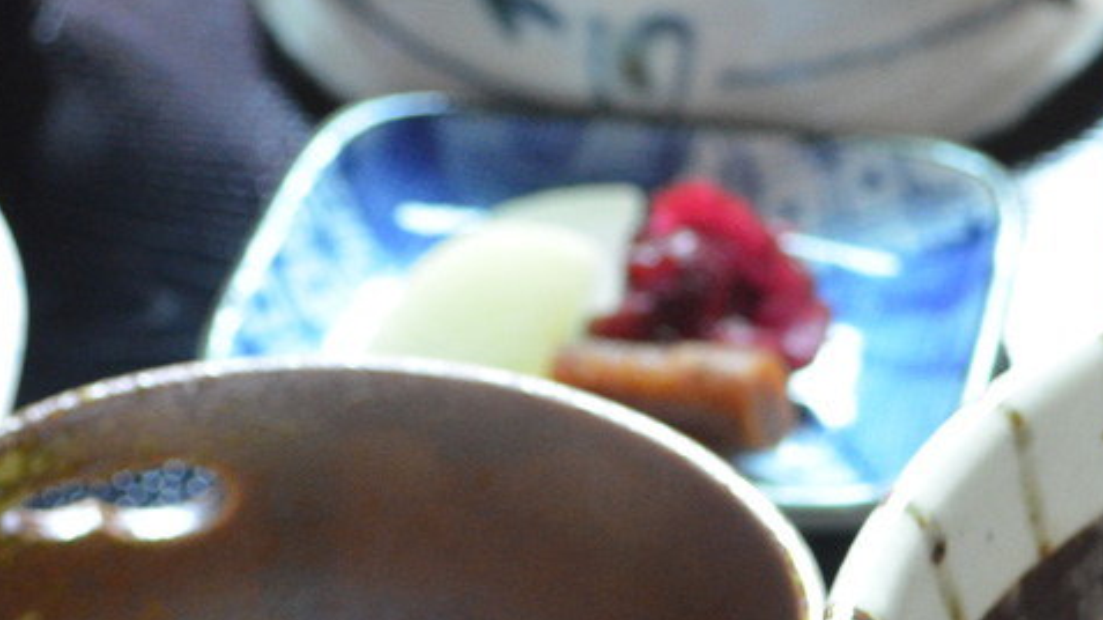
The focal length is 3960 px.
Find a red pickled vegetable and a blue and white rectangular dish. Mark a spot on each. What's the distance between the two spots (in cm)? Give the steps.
Red pickled vegetable: at (715, 281), depth ≈ 55.4 cm
Blue and white rectangular dish: at (808, 186), depth ≈ 58.1 cm
Gap across the image ≈ 2.0 cm
Depth gap = 58.1 - 55.4 = 2.7 cm
Total distance = √(gap across the image² + depth gap²) = √(2.0² + 2.7²) = 3.4 cm
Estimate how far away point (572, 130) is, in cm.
59.1
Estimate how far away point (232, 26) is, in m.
0.61
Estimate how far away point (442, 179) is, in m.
0.59
